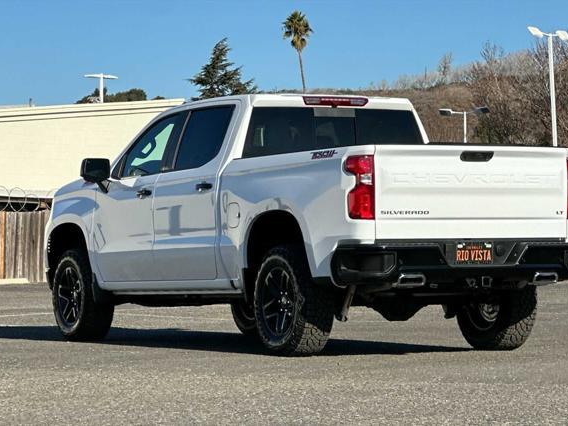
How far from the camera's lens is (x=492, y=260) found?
34.7ft

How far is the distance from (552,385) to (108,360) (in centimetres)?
373

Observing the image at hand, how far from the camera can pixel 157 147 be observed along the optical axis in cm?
1296

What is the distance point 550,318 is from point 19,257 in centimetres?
1859

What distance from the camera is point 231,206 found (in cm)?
1146

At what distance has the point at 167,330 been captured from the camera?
1550 cm

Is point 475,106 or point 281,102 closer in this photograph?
point 281,102

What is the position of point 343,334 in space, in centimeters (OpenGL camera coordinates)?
(60, -124, -1416)

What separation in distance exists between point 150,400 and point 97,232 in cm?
540

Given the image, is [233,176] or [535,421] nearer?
[535,421]

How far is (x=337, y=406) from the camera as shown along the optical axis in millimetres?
7789

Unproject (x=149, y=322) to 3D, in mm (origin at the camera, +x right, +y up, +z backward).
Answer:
(-1641, -1336, -17002)

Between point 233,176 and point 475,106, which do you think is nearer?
point 233,176

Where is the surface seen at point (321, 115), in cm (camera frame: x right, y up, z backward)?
(33, 86, -1230)

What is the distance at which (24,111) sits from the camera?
37.4m

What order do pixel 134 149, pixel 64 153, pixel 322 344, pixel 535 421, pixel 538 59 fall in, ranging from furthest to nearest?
pixel 538 59 > pixel 64 153 > pixel 134 149 > pixel 322 344 > pixel 535 421

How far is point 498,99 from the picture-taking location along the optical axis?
62.0 metres

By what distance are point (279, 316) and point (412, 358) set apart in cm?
109

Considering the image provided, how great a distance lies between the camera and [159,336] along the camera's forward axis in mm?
14377

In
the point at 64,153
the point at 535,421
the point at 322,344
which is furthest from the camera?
the point at 64,153

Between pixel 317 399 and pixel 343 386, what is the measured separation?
2.26ft

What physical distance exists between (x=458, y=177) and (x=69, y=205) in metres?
4.91

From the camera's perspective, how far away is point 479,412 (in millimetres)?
7502
